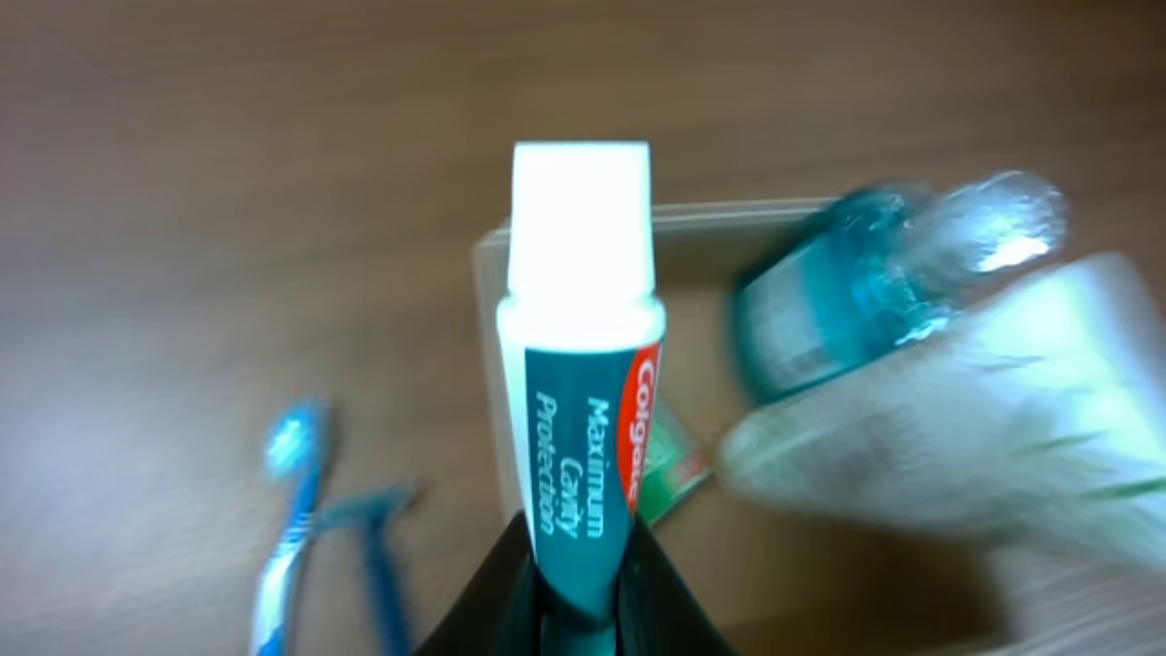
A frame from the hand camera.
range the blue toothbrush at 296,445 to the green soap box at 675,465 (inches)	7
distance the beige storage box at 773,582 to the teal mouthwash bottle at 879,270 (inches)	7
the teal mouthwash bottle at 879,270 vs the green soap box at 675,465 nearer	teal mouthwash bottle
